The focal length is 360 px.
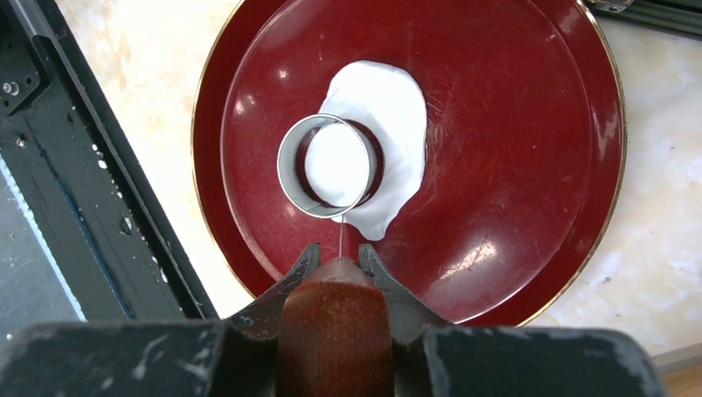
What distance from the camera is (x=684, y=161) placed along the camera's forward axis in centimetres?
22.3

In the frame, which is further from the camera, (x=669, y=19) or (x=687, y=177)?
(x=687, y=177)

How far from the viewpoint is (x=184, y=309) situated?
350 millimetres

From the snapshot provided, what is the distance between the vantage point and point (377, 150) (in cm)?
26.8

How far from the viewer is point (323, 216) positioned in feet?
0.883

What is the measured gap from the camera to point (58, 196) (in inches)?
14.56

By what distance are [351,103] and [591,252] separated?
18.8 cm

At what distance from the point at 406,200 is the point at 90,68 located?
0.331 meters

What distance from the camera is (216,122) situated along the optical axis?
305mm

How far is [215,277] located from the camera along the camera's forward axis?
334 millimetres

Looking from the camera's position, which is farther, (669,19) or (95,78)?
(95,78)

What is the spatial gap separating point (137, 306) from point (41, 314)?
0.451 ft

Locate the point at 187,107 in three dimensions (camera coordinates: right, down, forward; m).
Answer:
(-0.145, -0.081, 0.321)

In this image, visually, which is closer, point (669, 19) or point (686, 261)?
point (669, 19)

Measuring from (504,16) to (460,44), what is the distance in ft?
0.105

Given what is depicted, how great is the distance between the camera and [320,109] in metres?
0.283

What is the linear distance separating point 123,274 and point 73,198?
9.5cm

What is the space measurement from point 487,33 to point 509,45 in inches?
0.65

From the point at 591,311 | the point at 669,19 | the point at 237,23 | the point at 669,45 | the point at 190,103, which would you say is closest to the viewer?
the point at 669,19

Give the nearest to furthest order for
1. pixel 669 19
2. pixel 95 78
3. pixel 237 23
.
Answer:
pixel 669 19 → pixel 237 23 → pixel 95 78

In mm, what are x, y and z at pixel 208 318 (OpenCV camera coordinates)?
(-139, 117, 351)

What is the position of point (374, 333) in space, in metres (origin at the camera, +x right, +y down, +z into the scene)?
(0.004, 0.023, 0.062)

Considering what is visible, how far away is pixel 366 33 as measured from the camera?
0.267 meters
